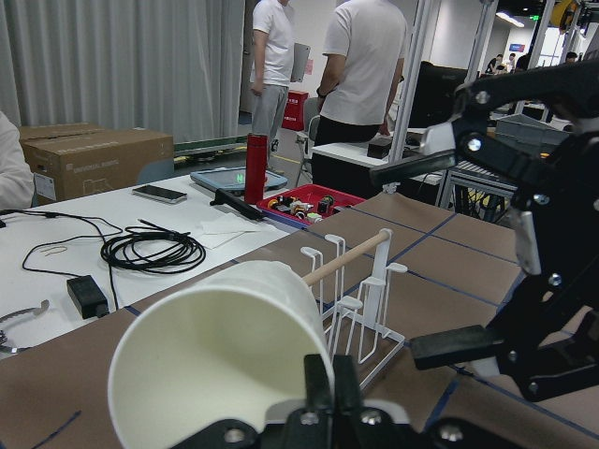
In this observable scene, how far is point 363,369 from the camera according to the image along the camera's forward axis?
629 mm

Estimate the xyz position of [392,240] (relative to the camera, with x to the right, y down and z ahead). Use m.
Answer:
(0.223, 0.036, 1.067)

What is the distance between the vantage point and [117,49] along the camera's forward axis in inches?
140.61

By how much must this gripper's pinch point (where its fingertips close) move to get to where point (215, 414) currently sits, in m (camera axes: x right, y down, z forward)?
(-0.051, 0.027, 0.033)

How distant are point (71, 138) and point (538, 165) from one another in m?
3.273

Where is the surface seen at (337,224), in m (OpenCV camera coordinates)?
(0.092, -0.004, 1.124)

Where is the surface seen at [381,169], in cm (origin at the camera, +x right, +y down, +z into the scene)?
(3.5, -2.5, 19.3)

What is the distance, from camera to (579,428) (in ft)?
1.864

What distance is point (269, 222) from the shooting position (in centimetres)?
127.3

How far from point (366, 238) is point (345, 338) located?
16.34 inches

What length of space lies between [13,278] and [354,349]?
2.311 ft

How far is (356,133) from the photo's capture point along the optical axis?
97.92 inches

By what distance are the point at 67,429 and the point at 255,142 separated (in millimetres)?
988

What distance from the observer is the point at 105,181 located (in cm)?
290.2

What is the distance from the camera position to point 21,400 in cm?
51.2

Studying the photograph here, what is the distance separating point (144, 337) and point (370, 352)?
21.39 inches

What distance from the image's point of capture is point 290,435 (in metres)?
0.106

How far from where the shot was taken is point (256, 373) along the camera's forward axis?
215mm

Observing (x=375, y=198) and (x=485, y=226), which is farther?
(x=375, y=198)

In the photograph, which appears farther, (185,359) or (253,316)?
(253,316)

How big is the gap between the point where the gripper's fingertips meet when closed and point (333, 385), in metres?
0.024

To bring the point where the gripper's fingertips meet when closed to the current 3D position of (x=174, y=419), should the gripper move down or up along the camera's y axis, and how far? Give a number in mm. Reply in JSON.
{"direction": "down", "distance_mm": 22}

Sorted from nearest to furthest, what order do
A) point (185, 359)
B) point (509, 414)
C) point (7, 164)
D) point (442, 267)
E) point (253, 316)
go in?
point (185, 359)
point (253, 316)
point (509, 414)
point (442, 267)
point (7, 164)

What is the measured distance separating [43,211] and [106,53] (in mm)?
2836

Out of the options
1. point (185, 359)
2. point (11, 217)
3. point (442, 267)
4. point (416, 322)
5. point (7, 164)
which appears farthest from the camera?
point (7, 164)

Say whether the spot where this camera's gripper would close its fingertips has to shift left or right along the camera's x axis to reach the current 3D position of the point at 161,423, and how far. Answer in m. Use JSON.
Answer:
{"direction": "left", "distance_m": 0.068}

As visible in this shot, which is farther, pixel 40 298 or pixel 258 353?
pixel 40 298
